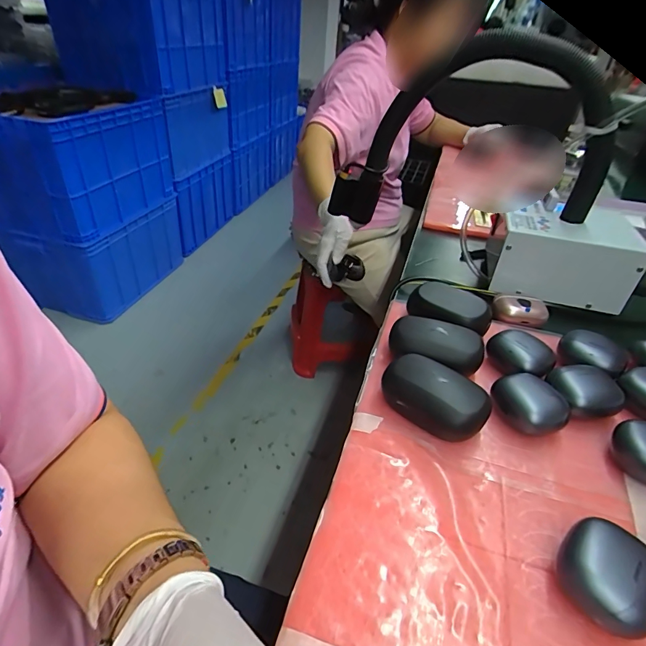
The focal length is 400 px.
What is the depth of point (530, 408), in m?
0.319
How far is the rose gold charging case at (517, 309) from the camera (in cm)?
46.4
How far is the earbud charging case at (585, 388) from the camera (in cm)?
35.5
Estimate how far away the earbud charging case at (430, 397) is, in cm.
33.3
